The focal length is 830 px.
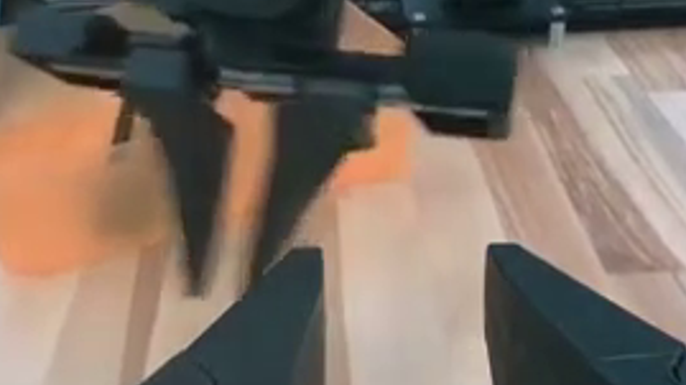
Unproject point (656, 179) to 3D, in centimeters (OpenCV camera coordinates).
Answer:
(18.0, -0.8, 47.9)

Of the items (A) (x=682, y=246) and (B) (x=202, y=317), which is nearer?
(B) (x=202, y=317)

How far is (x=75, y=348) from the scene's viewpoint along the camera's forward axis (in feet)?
1.24

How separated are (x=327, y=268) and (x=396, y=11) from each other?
29.6 cm

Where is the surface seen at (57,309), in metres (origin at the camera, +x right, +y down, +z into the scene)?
(-0.137, 0.056, 0.400)

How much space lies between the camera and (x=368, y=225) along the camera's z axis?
0.45 m

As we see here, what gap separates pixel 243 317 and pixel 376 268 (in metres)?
0.34

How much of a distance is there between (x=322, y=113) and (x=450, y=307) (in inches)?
5.90

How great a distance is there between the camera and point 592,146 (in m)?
0.51

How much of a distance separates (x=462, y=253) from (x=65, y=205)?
0.656 ft

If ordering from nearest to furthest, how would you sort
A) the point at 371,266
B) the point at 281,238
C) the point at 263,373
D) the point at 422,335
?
the point at 263,373, the point at 281,238, the point at 422,335, the point at 371,266

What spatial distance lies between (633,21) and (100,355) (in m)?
0.49

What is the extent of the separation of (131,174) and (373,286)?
13.1cm

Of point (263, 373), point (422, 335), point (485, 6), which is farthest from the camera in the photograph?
point (485, 6)

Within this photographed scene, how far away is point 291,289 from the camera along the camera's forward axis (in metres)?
0.09

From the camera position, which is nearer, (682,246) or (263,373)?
(263,373)

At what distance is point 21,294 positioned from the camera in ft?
1.34

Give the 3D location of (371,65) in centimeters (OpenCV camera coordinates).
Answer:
(1.0, -4.4, 28.4)

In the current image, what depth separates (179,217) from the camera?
30.8cm

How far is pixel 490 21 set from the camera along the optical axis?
62.6 cm

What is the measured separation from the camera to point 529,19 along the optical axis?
624 mm

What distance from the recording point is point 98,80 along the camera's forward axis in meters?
0.34

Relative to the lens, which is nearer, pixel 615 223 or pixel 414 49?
pixel 414 49
